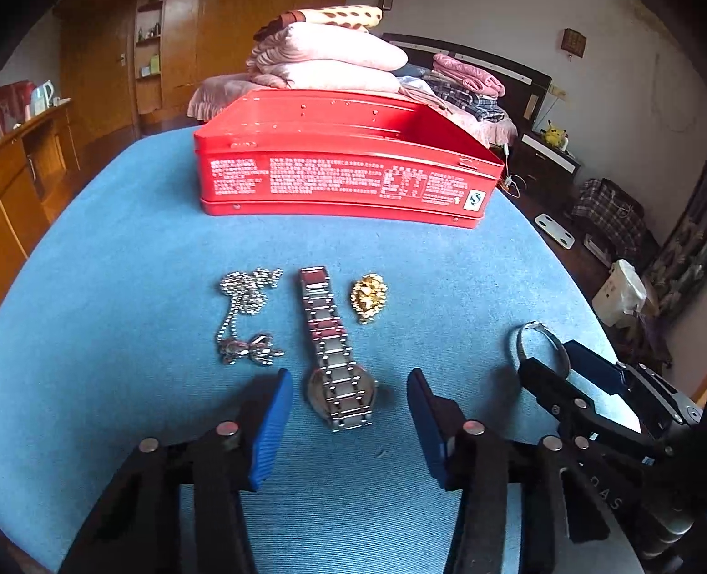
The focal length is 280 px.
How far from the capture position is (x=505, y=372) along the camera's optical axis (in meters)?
0.138

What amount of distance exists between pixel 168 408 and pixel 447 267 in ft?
0.630

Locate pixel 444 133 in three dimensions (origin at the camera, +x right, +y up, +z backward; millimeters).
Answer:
(109, 185, -287)

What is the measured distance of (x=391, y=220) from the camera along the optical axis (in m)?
0.220

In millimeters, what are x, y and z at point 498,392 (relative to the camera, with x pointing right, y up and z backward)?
(80, -56, -129)

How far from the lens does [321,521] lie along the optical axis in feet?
0.262

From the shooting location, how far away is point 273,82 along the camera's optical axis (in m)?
0.899

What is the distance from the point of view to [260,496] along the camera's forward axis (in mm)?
83

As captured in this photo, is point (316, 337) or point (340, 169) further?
point (340, 169)

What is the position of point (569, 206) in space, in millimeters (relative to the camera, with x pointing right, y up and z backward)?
(1645, 645, -1591)

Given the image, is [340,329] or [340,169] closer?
[340,329]

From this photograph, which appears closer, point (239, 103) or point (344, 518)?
point (344, 518)

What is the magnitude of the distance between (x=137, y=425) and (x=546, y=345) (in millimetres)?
245

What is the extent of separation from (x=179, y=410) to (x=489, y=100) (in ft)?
6.427

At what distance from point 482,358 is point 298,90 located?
37.4cm

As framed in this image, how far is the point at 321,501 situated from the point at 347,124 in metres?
0.413

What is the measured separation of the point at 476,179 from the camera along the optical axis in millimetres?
196

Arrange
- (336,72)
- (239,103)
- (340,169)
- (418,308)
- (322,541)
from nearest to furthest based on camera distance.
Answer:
(322,541)
(418,308)
(340,169)
(239,103)
(336,72)

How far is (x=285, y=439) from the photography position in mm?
102

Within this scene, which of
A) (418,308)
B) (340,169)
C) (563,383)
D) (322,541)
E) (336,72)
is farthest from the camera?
(336,72)

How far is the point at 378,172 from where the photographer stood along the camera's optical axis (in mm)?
188

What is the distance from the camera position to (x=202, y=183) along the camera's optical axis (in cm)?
17.7

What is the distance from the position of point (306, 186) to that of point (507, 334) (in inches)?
6.68
